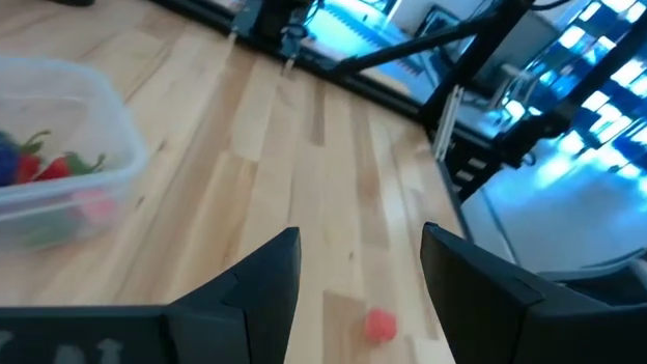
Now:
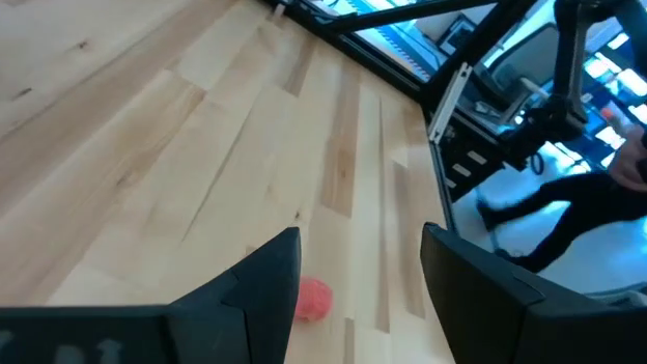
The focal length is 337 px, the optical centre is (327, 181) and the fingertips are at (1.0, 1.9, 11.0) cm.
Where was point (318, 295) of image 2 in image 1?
[385, 322]
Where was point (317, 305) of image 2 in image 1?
[386, 329]
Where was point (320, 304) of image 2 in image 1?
[389, 328]
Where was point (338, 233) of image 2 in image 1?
[384, 265]
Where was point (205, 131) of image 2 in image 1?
[267, 198]
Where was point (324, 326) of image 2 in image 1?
[392, 344]
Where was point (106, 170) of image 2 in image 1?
[214, 247]
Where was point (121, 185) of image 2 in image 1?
[227, 257]
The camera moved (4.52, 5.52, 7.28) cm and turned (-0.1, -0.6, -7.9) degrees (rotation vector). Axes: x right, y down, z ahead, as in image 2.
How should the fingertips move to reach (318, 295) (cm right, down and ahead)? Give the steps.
Same point in image 1: (385, 322)
Lens distortion: small
With the camera's turn undone = (385, 322) rotated by (0.1, 0.6, 7.9) degrees = (369, 328)
Disparity in x = 369 - 318 = 51 px
Pixels from centre = 369 - 327 = 42 px
Depth = (focal length * move right - pixels from centre * move ahead) / disparity = (337 * 4.52 - 42 * 7.28) / 51 = (1523.24 - 305.76) / 51 = 1217.48 / 51 = 23.9 cm
Right of the camera = (x - centre x) * depth / focal length = (318 - 327) * 23.9 / 337 = -0.6 cm
Down from the camera = (y - centre y) * depth / focal length = (295 - 181) * 23.9 / 337 = 8.1 cm
Offset = (right, down, depth) - fingertips = (-0.6, 8.1, 23.9) - (1.0, 1.9, 11.0) = (-1.6, 6.2, 12.9) cm
Would closing now pinch that exact spot? no
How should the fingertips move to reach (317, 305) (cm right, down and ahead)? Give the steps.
Same point in image 1: (386, 329)
Lens distortion: small
With the camera's turn undone = (386, 329) rotated by (0.1, 0.6, 7.9) degrees = (369, 335)
Disparity in x = 369 - 317 = 52 px
Pixels from centre = 369 - 327 = 42 px
Depth = (focal length * move right - pixels from centre * move ahead) / disparity = (337 * 4.52 - 42 * 7.28) / 52 = (1523.24 - 305.76) / 52 = 1217.48 / 52 = 23.4 cm
Right of the camera = (x - centre x) * depth / focal length = (317 - 327) * 23.4 / 337 = -0.7 cm
Down from the camera = (y - centre y) * depth / focal length = (305 - 181) * 23.4 / 337 = 8.6 cm
Offset = (right, down, depth) - fingertips = (-0.7, 8.6, 23.4) - (1.0, 1.9, 11.0) = (-1.7, 6.7, 12.4) cm
Would closing now pinch that exact spot? no
